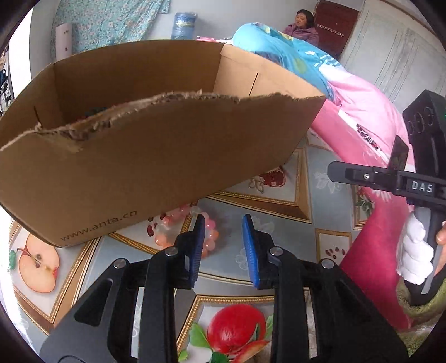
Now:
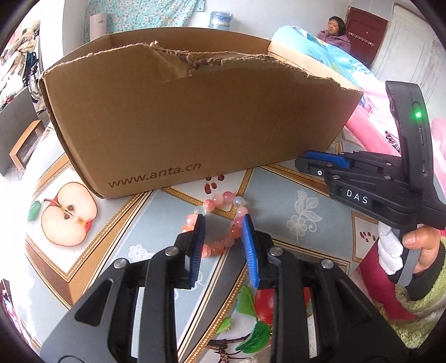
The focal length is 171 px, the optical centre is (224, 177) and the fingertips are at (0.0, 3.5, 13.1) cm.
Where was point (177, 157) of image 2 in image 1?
[111, 209]
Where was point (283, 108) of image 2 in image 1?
[214, 140]
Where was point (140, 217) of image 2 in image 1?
[94, 263]
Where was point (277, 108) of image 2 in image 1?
[206, 142]
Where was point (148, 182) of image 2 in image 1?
[93, 232]
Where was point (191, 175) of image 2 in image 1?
[132, 219]
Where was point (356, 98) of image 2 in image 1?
[317, 105]
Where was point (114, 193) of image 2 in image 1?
[68, 243]
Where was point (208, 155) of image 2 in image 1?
[141, 202]
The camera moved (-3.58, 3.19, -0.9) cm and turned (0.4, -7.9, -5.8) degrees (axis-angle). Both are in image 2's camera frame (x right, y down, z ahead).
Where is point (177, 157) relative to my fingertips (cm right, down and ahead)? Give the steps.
Match in image 1: (111, 209)
Lens distortion: too large to triangulate
Estimated depth ≈ 12.2 cm
Right of the camera = (x − centre x) × depth / focal length = (177 − 224) × 12.2 / 171 = -3.4 cm
Down from the camera = (y − centre y) × depth / focal length = (157 − 177) × 12.2 / 171 = -1.4 cm
From the fingertips = (right, down, depth) − fingertips = (-3.4, -1.4, 12.2) − (0.0, 3.5, 13.1) = (-3.4, -4.9, -0.9) cm
Between the fingers? no
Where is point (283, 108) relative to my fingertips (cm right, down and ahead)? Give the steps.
Match in image 1: (214, 140)
Lens distortion: too large to triangulate
Estimated depth ≈ 12.0 cm
Right of the camera ≈ 4.6 cm
Down from the camera ≈ -5.4 cm
From the fingertips = (right, down, depth) − fingertips = (4.6, -5.4, 12.0) − (0.0, 3.5, 13.1) = (4.6, -8.9, -1.1) cm
Between the fingers? no
